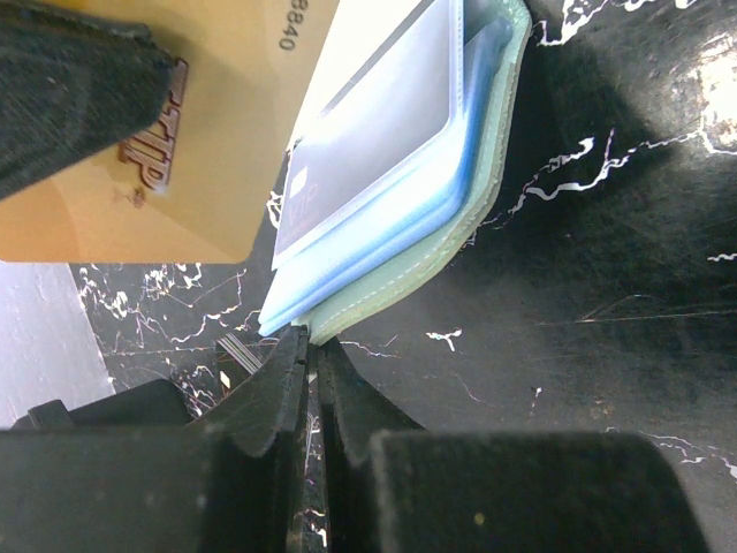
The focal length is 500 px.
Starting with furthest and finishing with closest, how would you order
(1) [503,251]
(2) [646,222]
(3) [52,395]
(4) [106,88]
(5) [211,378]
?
(3) [52,395] > (5) [211,378] > (1) [503,251] > (2) [646,222] > (4) [106,88]

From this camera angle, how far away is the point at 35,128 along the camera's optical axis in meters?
0.069

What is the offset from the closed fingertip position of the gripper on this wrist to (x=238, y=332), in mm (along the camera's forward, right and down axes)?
(152, -63, 15)

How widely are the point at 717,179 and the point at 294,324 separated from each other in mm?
107

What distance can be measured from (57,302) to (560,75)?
0.641 metres

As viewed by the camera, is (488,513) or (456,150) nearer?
(488,513)

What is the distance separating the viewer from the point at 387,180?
12.5 cm

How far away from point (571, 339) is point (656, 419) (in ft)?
0.094

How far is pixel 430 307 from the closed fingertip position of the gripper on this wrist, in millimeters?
53

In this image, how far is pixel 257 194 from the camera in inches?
4.15

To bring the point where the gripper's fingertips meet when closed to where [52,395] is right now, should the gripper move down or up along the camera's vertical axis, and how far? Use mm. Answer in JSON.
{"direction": "down", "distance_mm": 127}

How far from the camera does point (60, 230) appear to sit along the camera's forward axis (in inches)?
3.58

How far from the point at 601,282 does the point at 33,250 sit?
0.443ft

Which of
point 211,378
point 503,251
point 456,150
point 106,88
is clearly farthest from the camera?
point 211,378

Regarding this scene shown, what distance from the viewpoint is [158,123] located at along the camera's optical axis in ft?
0.272

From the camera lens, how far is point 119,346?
1.728ft

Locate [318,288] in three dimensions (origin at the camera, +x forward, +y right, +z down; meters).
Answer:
(0.133, -0.014, 0.003)

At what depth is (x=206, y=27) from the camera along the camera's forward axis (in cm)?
7.5

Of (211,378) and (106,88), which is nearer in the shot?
(106,88)

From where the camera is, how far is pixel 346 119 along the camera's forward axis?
6.39 inches

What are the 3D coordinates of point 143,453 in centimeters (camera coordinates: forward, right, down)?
(3.1, -1.5, 1.2)

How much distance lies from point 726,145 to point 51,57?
127 millimetres

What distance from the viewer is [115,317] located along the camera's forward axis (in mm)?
502

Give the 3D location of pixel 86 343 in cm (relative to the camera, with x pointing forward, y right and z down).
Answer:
(60.4, -36.2, 8.7)

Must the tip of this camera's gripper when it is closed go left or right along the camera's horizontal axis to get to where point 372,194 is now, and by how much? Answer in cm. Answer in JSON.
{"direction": "right", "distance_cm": 1.8}

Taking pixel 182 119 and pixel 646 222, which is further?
pixel 646 222

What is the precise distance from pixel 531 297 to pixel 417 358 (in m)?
0.058
